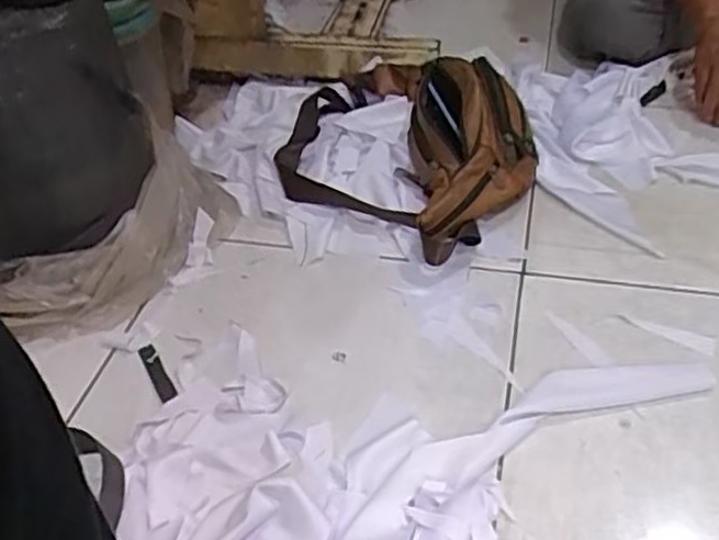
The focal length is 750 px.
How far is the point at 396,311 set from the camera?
0.79 metres

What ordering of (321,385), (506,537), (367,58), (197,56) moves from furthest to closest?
1. (197,56)
2. (367,58)
3. (321,385)
4. (506,537)

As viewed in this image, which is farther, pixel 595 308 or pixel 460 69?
pixel 460 69

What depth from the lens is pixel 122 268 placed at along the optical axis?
32.39 inches

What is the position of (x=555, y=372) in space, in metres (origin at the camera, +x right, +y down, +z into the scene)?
(0.185, 0.096, 0.703)

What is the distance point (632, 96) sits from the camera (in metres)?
1.02

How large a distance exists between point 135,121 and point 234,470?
405mm

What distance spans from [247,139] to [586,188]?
45.3 cm

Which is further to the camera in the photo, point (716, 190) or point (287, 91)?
point (287, 91)

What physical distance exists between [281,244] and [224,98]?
40.7 centimetres

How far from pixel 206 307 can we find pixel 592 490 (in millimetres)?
428

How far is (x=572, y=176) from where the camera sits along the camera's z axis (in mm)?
946

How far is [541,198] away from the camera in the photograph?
93.3cm

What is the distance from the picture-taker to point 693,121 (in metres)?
1.00

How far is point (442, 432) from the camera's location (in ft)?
2.18

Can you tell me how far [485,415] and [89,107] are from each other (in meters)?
0.51

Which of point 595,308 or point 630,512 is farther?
point 595,308

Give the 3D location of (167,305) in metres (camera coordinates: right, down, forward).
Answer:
(-0.208, 0.039, 0.820)

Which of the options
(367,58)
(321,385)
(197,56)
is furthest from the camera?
(197,56)

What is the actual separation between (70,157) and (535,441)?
1.795 ft

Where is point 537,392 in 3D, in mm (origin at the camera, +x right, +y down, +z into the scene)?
(162, 112, 683)

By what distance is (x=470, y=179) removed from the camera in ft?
2.85

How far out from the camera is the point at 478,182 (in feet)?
2.80
